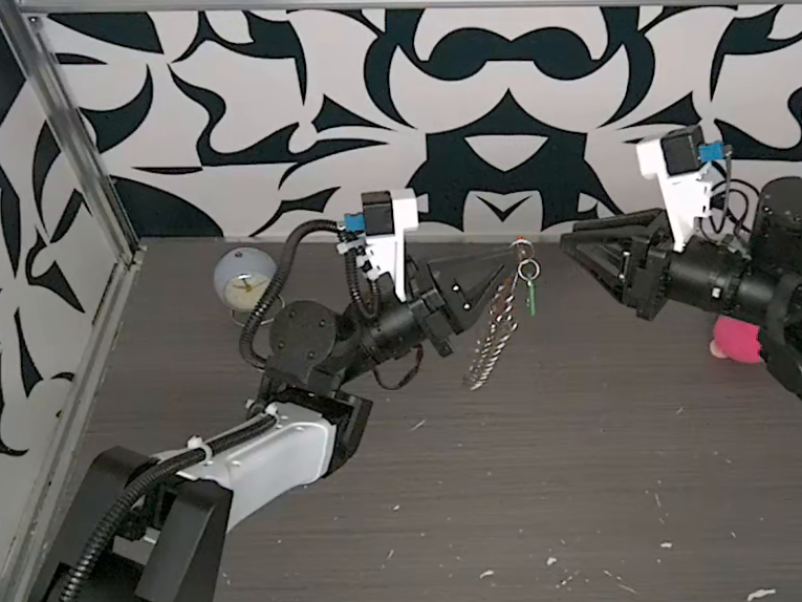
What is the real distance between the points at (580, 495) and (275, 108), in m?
0.666
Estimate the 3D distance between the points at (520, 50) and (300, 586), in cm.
72.0
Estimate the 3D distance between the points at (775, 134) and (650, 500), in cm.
56.6
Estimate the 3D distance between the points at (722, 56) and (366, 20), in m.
0.470
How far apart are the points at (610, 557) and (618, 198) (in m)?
0.565
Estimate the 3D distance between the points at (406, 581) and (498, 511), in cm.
14.1
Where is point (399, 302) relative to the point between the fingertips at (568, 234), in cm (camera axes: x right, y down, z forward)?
-15.0, 6.1, -0.4
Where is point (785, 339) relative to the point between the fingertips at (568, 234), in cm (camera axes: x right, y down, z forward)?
14.2, 9.1, -13.0
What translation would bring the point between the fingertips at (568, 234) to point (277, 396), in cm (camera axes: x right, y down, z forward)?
-25.7, 14.4, -1.2
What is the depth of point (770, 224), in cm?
57.2
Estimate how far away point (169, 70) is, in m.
1.057
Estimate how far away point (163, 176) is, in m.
1.193
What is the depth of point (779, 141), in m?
1.162
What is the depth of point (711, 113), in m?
1.127
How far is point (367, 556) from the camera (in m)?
0.914
